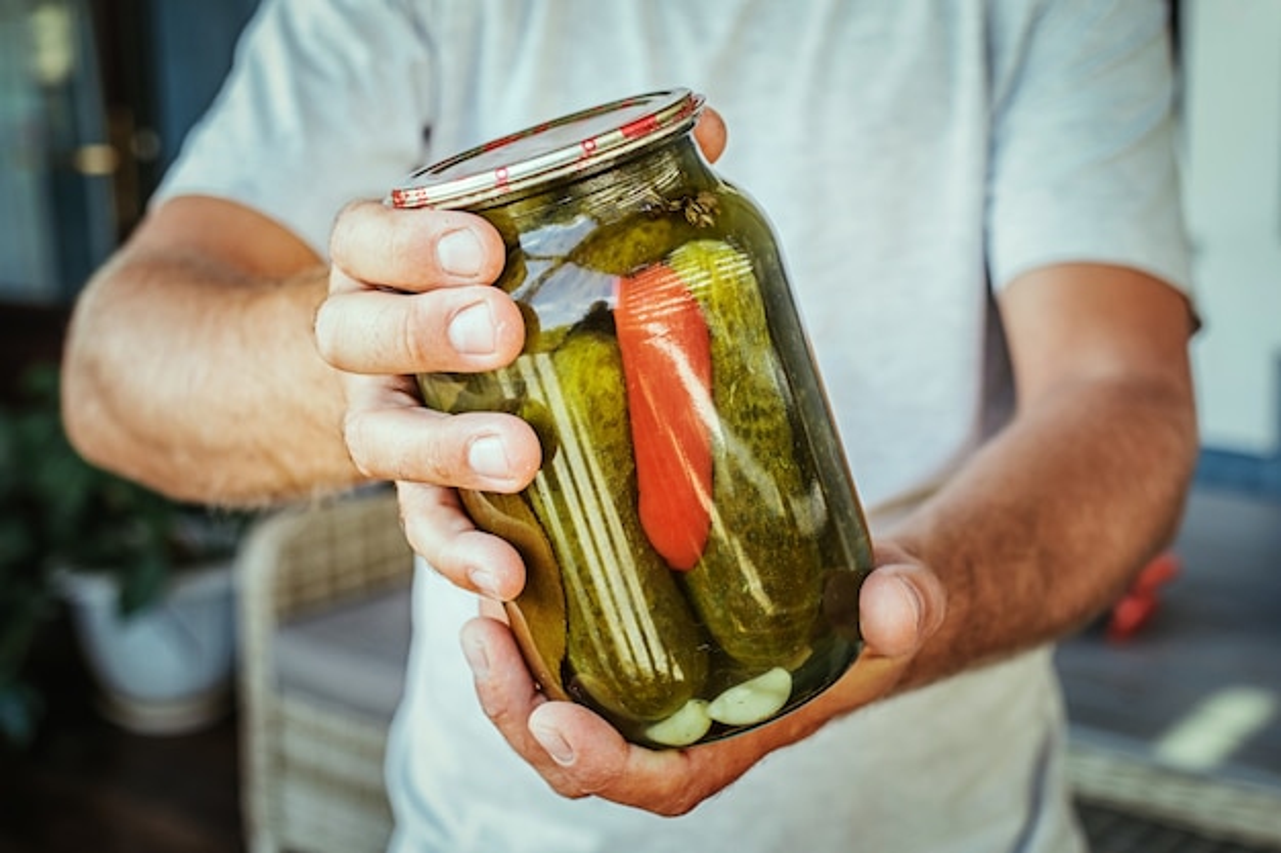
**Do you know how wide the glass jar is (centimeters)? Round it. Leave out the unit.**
10

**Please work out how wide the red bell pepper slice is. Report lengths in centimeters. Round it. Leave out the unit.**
2

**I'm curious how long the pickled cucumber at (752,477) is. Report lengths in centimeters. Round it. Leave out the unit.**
11

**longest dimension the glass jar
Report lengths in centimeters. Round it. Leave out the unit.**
17

